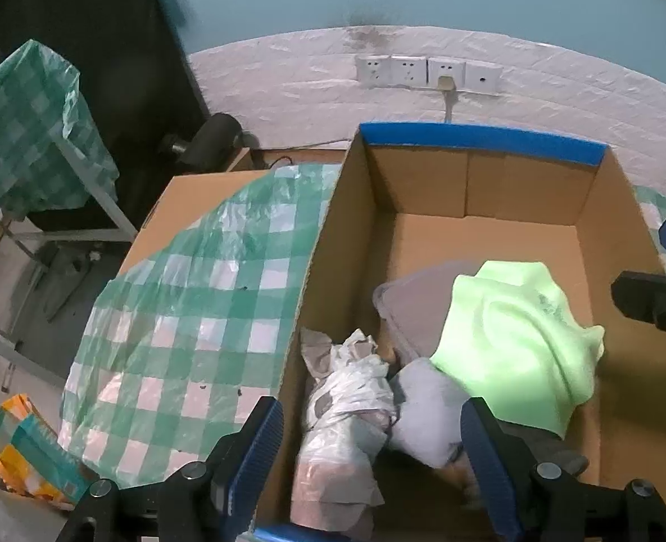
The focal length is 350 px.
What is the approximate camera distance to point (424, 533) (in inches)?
6.89

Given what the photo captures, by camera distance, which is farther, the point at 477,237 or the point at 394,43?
the point at 394,43

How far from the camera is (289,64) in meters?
0.78

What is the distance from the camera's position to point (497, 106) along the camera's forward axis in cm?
69.7

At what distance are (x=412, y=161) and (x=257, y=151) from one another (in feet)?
2.89

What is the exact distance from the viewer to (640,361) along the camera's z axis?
0.15 m

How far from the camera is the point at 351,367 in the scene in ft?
0.59

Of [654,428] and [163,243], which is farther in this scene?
[163,243]

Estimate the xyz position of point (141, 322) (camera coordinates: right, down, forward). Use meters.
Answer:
(-0.212, 0.050, 0.334)

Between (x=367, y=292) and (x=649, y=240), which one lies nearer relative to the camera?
(x=649, y=240)

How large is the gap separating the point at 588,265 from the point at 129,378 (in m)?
0.48

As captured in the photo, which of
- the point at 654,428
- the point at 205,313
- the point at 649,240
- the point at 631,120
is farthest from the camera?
the point at 631,120

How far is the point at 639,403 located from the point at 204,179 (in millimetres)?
525

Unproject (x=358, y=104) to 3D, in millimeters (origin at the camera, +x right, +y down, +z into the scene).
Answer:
(58, -440, 832)

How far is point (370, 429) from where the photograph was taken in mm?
163

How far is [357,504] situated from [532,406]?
0.12 m

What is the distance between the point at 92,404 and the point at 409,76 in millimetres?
859

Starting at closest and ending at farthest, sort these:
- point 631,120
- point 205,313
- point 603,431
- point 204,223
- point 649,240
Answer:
point 649,240, point 603,431, point 205,313, point 204,223, point 631,120

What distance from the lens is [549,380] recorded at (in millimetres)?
178

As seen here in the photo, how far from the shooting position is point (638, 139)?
1.846 ft

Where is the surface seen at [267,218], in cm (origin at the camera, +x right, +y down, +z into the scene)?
(-7.6, -6.1, 39.0)

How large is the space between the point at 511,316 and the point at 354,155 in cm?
17.3

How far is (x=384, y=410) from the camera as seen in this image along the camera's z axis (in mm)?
168
